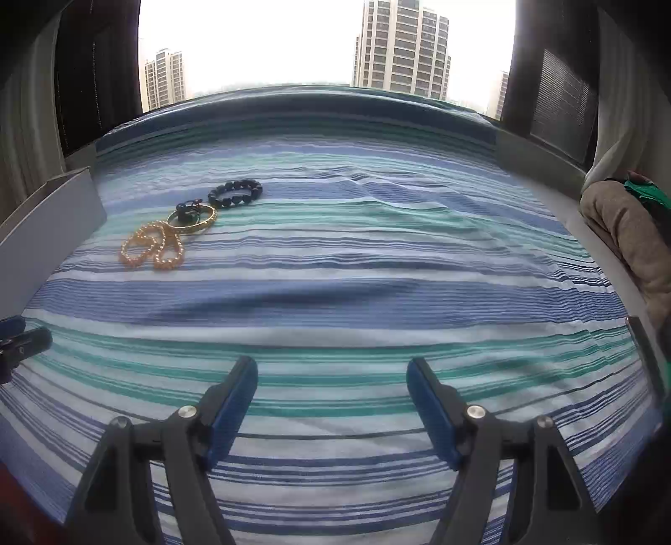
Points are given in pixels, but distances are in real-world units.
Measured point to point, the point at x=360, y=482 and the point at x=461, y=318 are 14 cm apart.
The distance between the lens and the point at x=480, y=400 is 14 cm.
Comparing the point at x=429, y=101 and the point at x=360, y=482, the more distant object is the point at x=429, y=101.
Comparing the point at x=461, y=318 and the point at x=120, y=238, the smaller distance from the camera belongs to the point at x=461, y=318.
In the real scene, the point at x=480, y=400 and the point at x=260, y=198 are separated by 32 cm, point to point.
